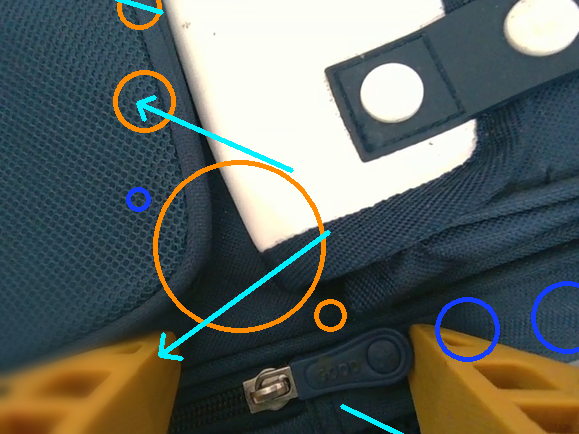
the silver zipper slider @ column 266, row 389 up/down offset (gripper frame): 9 millimeters down
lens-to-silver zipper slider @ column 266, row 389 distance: 91 millimeters
